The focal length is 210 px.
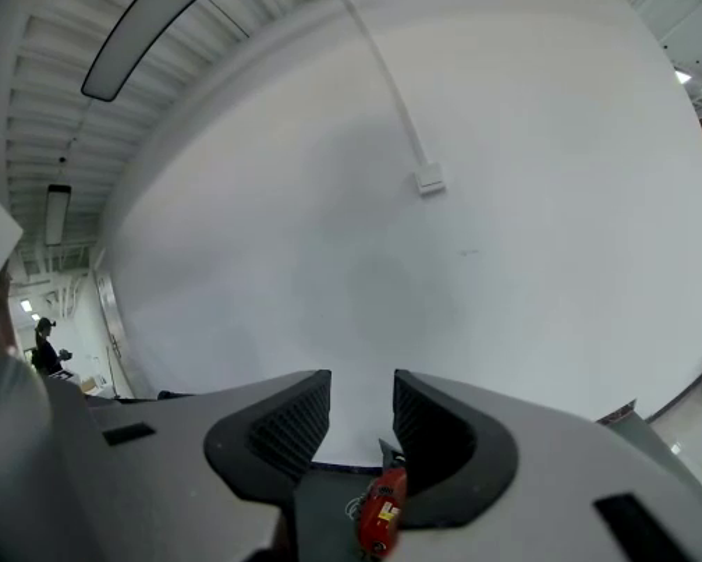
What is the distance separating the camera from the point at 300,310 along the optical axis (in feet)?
2.665

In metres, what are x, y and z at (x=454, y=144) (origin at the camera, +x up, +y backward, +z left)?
(0.414, -0.522, -0.313)

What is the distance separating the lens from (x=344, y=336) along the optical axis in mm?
777

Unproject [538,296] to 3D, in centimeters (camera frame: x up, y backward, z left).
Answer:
(-5.9, -54.0, -60.5)

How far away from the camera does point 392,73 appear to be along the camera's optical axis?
51.4cm

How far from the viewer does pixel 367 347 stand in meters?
0.757

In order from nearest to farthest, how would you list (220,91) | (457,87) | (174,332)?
(457,87)
(220,91)
(174,332)

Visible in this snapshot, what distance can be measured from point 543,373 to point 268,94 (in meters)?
1.539

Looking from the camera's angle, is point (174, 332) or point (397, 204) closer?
point (397, 204)

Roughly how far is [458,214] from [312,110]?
63.1 cm

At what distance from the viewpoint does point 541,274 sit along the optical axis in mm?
525

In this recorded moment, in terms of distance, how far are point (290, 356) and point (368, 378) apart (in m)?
0.347

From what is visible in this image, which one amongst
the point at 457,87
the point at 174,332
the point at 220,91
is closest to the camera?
the point at 457,87

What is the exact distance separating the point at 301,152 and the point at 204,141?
2.017 feet

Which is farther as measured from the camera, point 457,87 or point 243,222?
point 243,222

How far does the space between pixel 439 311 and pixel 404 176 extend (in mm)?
446

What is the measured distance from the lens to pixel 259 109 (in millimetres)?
687

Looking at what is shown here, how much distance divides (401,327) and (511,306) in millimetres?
373

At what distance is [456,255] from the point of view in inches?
23.56

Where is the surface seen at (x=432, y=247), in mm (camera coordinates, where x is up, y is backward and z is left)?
(102, -614, -251)

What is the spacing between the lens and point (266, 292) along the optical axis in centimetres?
84.4

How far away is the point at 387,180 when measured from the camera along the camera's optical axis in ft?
2.003
